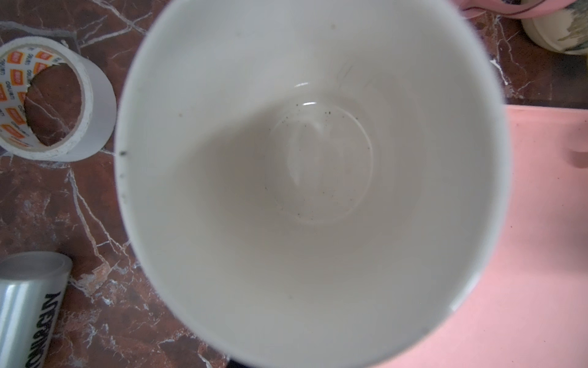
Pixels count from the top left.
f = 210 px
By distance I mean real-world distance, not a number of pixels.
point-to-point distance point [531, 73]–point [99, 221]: 43.2 centimetres
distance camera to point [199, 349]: 20.0 centimetres
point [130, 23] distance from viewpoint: 19.1 centimetres
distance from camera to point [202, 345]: 20.0 centimetres
